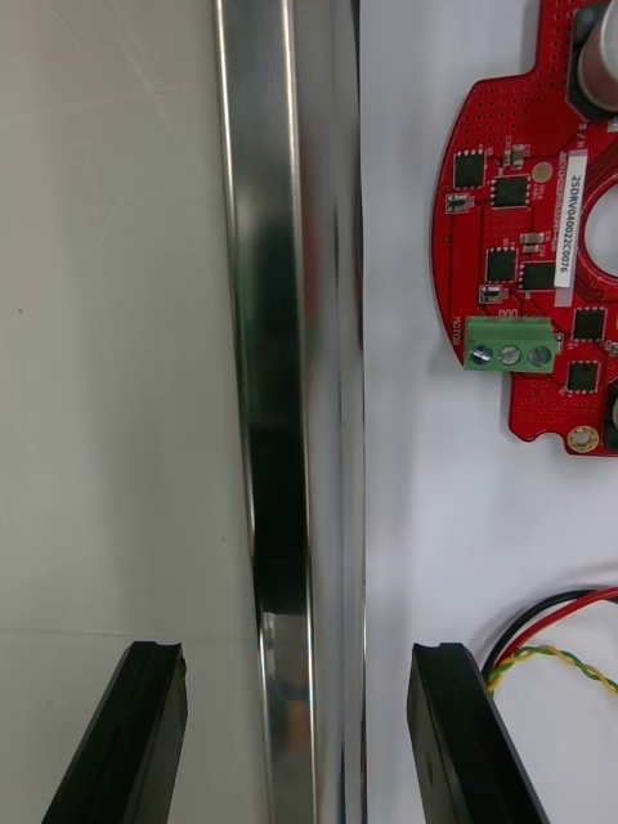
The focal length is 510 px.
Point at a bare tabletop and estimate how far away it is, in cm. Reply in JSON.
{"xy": [116, 323], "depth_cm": 11.6}
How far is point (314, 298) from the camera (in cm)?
8.0
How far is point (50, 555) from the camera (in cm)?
13.8
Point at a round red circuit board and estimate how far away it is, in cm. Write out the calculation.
Pixel: (528, 258)
Endpoints: (524, 74), (524, 440)
Span in the image = 440 − 74 = 366 px
True span ≈ 7.0 cm
Distance = focal length × true span / span in the image = 510 × 7.0 / 366 = 9.8 cm
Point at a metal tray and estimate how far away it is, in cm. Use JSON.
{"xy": [291, 323], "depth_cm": 7.9}
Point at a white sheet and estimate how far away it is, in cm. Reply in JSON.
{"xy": [412, 516], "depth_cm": 12.0}
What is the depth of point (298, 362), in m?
0.081
